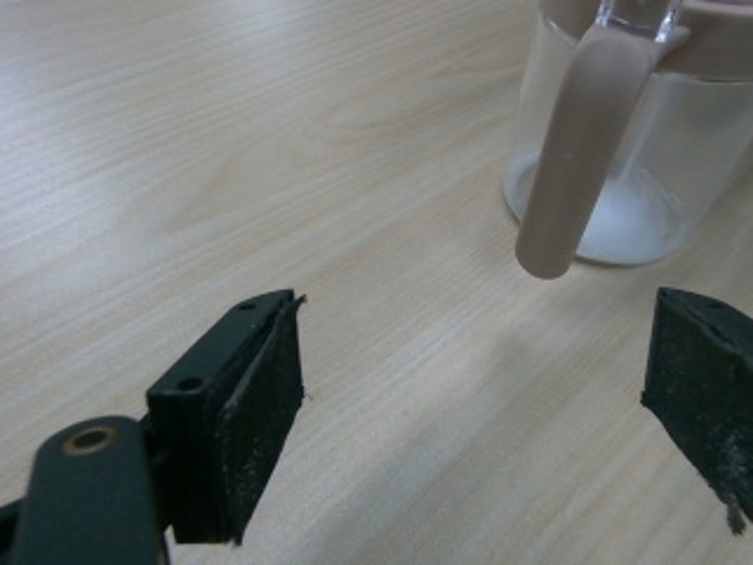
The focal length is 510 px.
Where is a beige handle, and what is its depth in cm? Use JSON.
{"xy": [617, 55], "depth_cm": 11.2}
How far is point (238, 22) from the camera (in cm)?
29.9
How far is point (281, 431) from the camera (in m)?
0.09
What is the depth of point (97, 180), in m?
0.20
